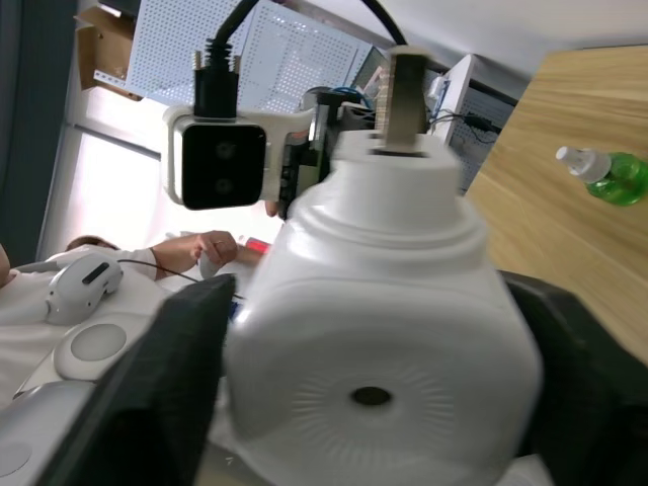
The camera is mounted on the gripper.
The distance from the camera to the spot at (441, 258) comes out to 70 mm.
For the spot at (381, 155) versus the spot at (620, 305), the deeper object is the spot at (620, 305).
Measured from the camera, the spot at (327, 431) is 81 mm away.
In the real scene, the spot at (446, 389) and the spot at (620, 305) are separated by 348 mm, point to point.
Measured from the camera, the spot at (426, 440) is 79 mm away.
